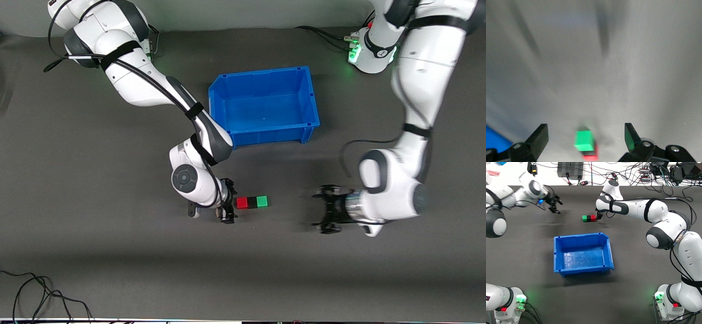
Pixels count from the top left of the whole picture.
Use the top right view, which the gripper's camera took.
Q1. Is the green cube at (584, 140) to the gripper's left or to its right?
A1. Left

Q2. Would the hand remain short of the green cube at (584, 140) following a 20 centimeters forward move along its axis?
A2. No

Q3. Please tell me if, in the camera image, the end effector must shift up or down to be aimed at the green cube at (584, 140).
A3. Down

